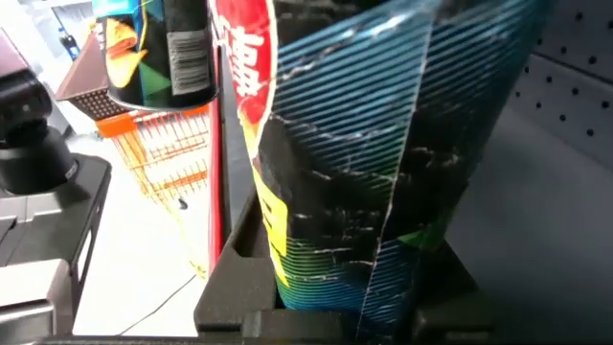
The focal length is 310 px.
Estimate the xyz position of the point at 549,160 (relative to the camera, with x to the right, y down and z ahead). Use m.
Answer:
(0.198, -0.010, 0.251)

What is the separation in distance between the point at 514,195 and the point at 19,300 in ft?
1.49

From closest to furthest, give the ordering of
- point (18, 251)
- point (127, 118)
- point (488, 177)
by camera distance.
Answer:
point (488, 177)
point (18, 251)
point (127, 118)

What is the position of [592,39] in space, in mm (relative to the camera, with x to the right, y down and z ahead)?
(204, -95, 220)

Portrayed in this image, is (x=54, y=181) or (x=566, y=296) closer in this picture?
(x=566, y=296)

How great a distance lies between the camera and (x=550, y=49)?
252mm

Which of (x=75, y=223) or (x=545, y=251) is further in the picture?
(x=75, y=223)

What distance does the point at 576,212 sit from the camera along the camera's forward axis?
22.1 cm

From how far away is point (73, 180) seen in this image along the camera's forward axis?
42.6 cm

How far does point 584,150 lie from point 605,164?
0.055 ft

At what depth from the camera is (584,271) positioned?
195 millimetres

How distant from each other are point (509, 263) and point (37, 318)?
40.9cm

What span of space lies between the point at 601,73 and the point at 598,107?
2.4cm

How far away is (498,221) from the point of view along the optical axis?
226mm

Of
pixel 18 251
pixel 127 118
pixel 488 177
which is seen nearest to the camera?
pixel 488 177

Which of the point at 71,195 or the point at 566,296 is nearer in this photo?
the point at 566,296

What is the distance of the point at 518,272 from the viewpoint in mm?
199

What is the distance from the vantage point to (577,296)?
0.18 meters

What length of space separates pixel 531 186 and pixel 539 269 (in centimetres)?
7.1

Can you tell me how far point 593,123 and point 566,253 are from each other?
104 mm

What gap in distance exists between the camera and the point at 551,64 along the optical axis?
254 mm

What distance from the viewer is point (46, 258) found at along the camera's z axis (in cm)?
34.2

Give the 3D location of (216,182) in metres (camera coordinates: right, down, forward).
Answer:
(-0.076, 0.008, 0.271)
